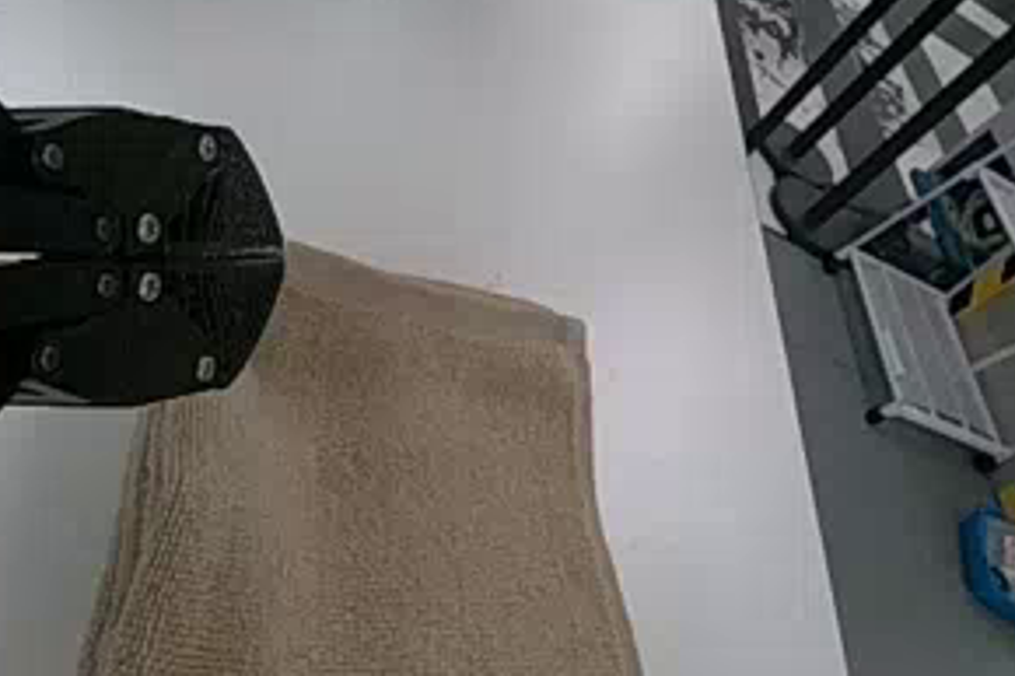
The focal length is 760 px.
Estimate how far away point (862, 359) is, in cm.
205.2
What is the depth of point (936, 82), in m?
4.022
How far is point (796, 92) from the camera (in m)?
2.173
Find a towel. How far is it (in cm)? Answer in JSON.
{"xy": [414, 481], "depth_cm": 29.4}
